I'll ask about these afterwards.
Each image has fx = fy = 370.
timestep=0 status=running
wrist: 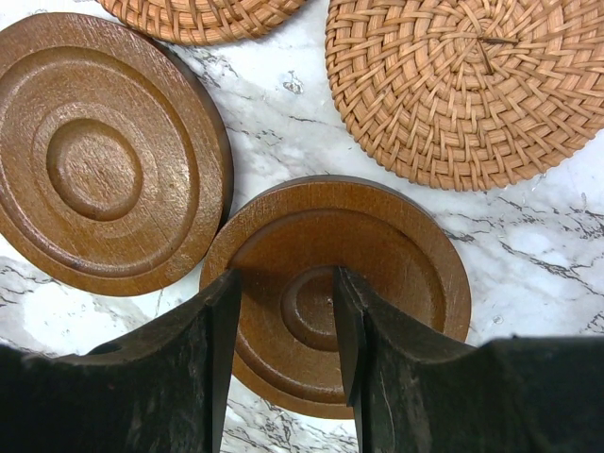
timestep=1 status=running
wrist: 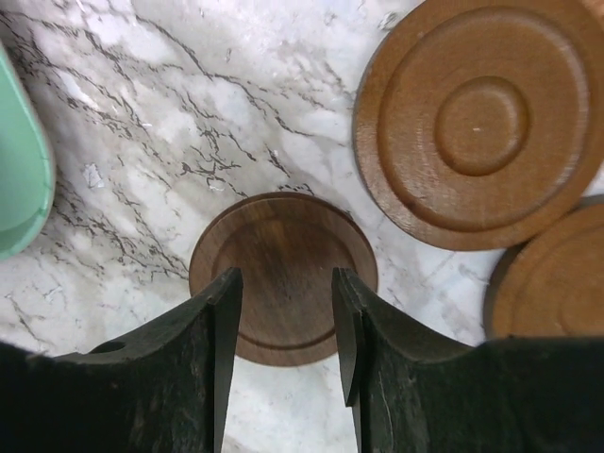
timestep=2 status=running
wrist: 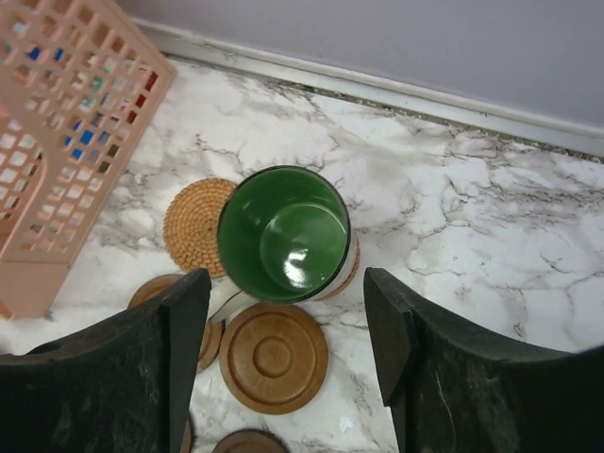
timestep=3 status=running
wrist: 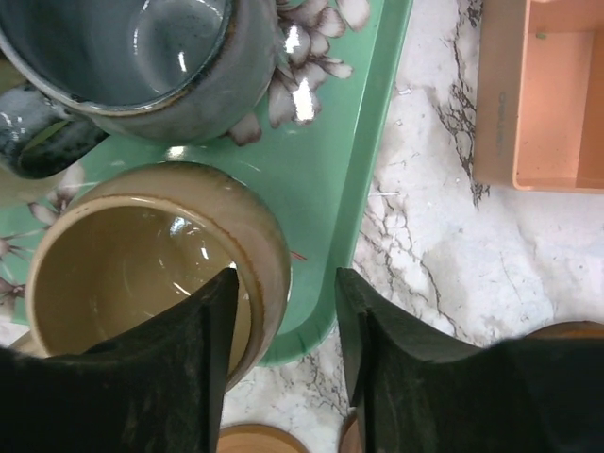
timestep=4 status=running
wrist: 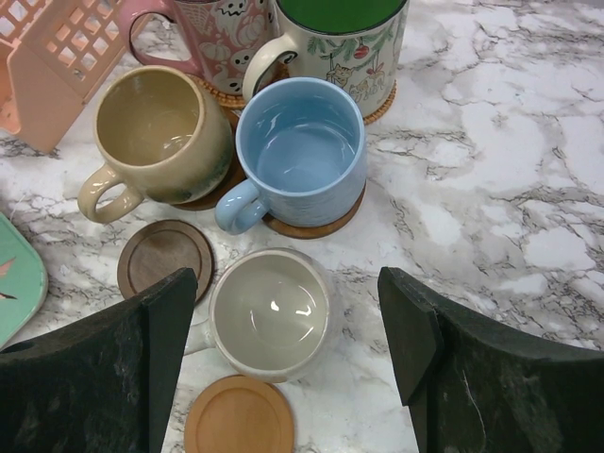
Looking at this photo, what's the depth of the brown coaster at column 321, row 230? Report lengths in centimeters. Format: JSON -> {"value_cm": 33.2}
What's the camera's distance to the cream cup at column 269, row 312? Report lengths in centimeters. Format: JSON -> {"value_cm": 31.4}
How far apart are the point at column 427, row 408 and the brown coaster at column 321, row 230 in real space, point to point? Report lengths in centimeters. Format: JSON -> {"value_cm": 24.1}
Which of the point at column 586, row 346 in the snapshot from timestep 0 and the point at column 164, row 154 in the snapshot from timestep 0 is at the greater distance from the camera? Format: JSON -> {"value": "point at column 164, row 154 in the snapshot from timestep 0"}
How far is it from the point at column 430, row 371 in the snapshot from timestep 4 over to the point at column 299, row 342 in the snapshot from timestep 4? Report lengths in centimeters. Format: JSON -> {"value_cm": 22.5}
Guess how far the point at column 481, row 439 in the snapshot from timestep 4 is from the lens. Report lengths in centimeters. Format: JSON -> {"value_cm": 7.2}
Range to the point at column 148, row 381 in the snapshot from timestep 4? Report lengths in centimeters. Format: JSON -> {"value_cm": 10.1}
